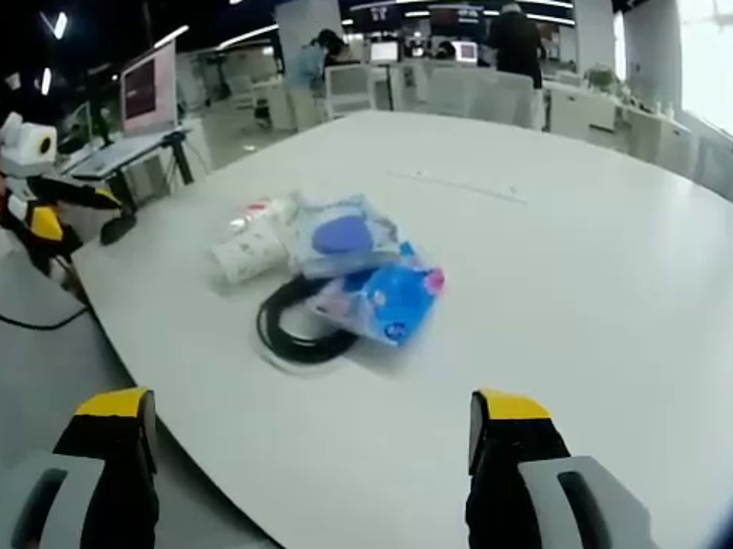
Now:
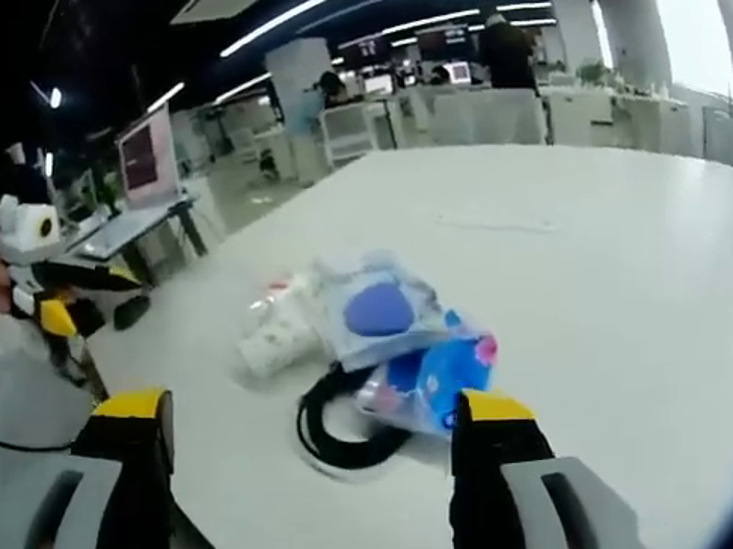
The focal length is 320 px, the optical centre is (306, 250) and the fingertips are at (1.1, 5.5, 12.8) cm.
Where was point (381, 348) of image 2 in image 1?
[340, 263]
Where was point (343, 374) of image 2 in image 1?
[303, 282]
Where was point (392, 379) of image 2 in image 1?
[346, 289]
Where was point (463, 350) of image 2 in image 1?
[413, 278]
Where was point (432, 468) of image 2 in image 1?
[374, 371]
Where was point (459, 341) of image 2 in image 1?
[411, 271]
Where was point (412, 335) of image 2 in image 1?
[367, 253]
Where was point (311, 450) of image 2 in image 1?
[267, 344]
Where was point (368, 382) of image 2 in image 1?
[324, 290]
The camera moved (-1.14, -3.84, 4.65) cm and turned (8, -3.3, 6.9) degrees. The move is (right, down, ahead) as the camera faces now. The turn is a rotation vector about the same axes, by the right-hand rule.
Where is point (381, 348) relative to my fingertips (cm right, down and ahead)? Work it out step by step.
Match in image 1: (340, 263)
Lens distortion: too large to triangulate
Depth ≈ 26.9 cm
Right of the camera ≈ 6.7 cm
Down from the camera ≈ 8.8 cm
From the fingertips = (right, down, depth) - fingertips = (6.7, 8.8, 26.9) - (1.1, 5.5, 12.8) = (5.6, 3.3, 14.1) cm
Between the fingers? no
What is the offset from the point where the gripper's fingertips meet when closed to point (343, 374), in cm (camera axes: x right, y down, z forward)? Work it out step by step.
Match in image 1: (303, 282)
Lens distortion: too large to triangulate
Depth ≈ 30.2 cm
Right of the camera ≈ 3.7 cm
Down from the camera ≈ 12.5 cm
From the fingertips = (right, down, depth) - fingertips = (3.7, 12.5, 30.2) - (1.1, 5.5, 12.8) = (2.6, 7.0, 17.4) cm
Between the fingers? no
